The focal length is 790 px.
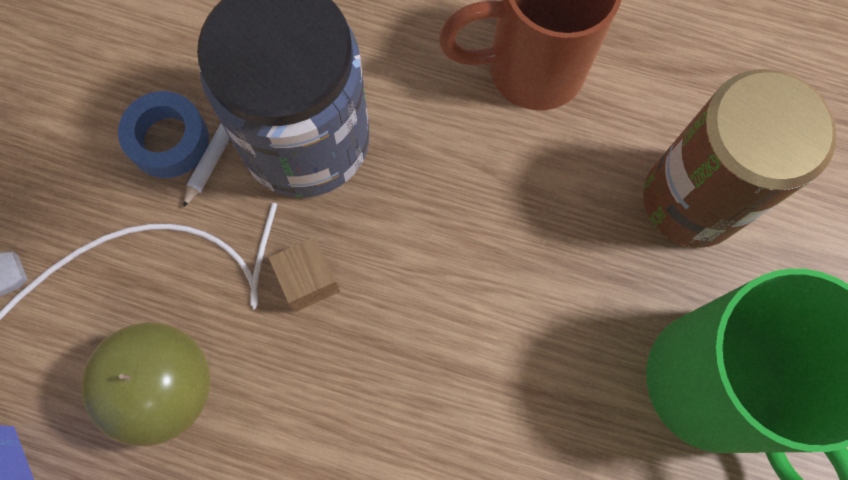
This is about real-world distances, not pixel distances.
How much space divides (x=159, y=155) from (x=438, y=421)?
0.240 meters

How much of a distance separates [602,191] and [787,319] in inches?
5.35

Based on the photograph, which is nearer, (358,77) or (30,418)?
(358,77)

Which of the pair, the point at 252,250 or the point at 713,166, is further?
the point at 252,250

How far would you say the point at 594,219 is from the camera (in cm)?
50.9

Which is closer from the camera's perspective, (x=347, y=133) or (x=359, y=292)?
(x=347, y=133)

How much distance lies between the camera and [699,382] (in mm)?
396

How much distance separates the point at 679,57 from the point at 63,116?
417mm

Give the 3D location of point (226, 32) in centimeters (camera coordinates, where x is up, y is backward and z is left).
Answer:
(10.6, -40.2, 10.1)

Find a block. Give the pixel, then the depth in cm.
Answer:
[304,274], 46.5 cm

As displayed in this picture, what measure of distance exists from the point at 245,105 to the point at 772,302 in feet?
0.999

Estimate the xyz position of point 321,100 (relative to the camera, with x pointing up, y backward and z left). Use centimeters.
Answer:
(7.0, -39.5, 5.1)

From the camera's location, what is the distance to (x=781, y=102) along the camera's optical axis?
1.309 ft

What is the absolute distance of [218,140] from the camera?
50.9 centimetres

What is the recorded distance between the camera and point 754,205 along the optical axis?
0.416 metres

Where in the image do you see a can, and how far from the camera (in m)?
[739, 158], 0.391 m

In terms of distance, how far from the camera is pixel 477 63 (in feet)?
1.677

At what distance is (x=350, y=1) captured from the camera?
0.548 meters

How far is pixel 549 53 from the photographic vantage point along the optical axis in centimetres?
45.5
